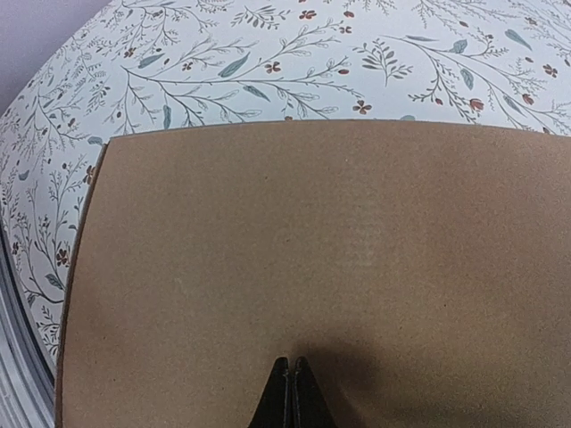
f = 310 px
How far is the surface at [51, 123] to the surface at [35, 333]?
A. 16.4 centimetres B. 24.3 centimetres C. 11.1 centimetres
B
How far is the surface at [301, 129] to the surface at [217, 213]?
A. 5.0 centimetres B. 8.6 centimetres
A
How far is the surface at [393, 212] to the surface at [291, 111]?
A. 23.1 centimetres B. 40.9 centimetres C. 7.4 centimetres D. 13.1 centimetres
D
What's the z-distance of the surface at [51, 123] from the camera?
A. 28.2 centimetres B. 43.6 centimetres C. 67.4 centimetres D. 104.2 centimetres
A
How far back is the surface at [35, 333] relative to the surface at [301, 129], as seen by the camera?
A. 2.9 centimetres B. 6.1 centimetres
B
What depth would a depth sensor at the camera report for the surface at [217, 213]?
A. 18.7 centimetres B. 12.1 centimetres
B
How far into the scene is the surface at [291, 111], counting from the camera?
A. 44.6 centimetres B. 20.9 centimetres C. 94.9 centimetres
B
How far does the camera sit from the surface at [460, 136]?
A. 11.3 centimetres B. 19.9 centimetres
A
